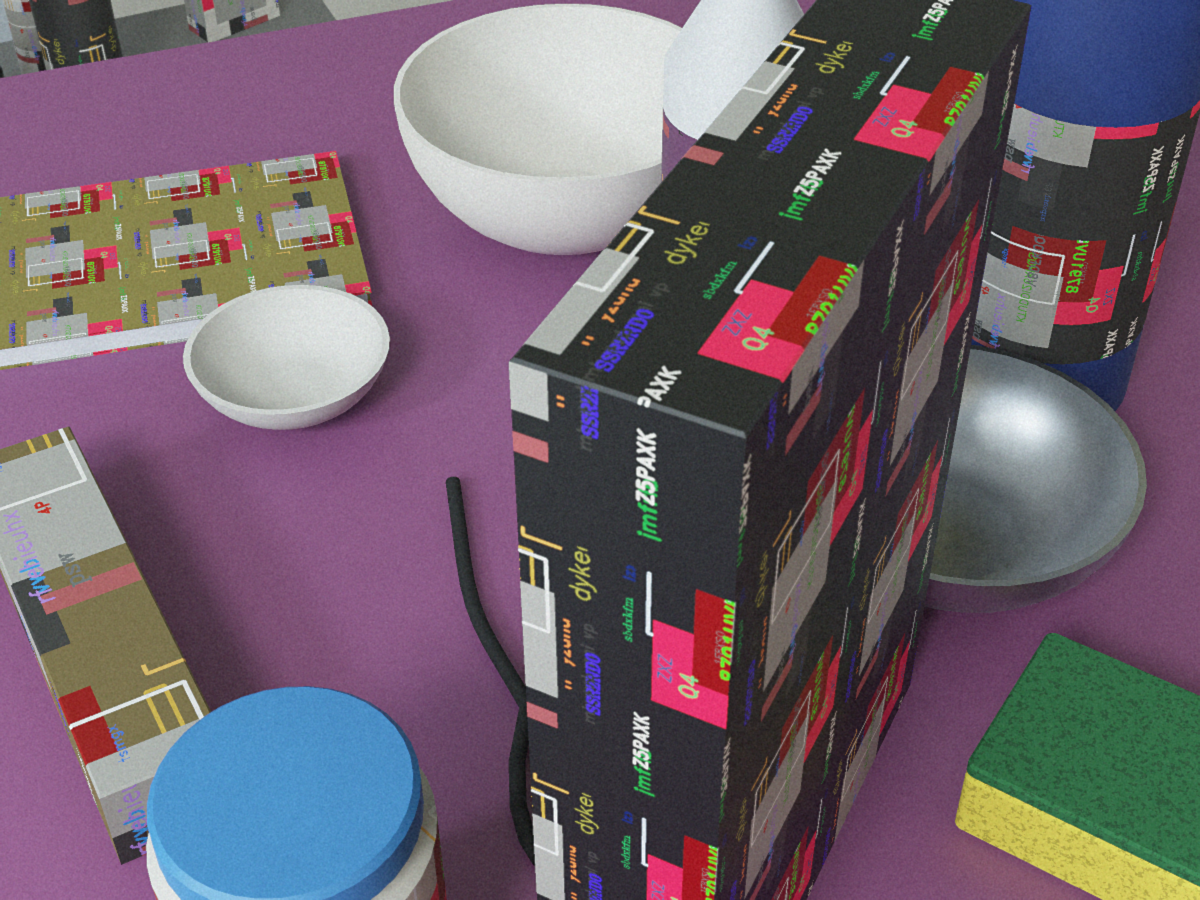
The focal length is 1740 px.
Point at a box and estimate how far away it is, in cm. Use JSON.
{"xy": [93, 629], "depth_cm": 62.3}
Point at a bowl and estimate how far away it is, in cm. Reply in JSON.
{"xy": [540, 121], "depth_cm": 91.0}
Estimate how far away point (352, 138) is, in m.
0.934
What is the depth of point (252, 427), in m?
0.762
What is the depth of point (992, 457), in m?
0.732
